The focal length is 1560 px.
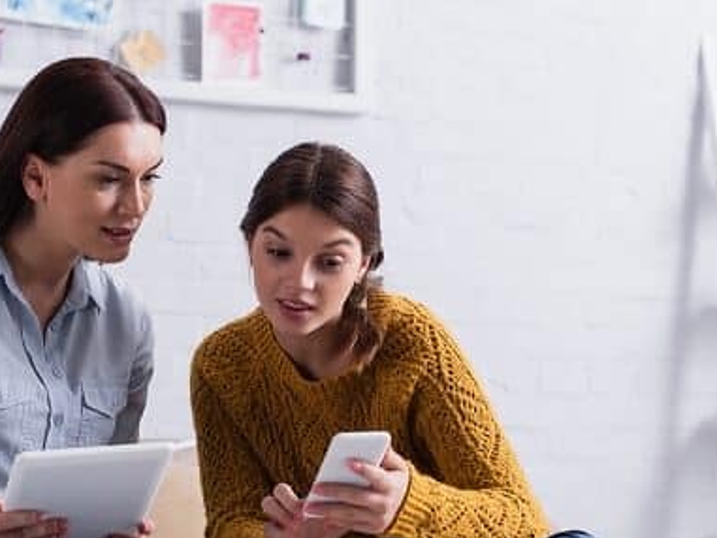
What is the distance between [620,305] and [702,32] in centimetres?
65

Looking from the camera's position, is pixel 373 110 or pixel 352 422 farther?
pixel 373 110

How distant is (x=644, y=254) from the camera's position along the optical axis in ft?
11.2

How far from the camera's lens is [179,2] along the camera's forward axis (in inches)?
124

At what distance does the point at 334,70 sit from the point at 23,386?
5.58ft

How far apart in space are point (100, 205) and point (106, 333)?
0.18 meters

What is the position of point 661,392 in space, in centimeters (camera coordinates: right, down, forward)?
(66, 27, 340)

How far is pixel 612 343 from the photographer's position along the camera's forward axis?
3.37m

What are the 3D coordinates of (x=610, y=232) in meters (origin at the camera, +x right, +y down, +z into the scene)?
(0.55, -0.08, 3.40)

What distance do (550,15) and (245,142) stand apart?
76 cm

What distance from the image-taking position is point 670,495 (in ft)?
11.1

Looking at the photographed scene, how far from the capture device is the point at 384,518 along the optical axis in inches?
61.3

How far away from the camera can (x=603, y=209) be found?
11.1 feet

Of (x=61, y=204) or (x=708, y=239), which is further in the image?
(x=708, y=239)

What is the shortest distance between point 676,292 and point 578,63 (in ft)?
1.79

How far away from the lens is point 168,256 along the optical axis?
3.08 m

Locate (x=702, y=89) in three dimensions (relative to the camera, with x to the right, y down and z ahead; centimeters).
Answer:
(77, -40, 349)

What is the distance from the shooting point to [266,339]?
5.93 ft

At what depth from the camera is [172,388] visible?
305 cm

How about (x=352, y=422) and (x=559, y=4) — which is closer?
(x=352, y=422)

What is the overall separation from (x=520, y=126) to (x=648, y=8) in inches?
16.6
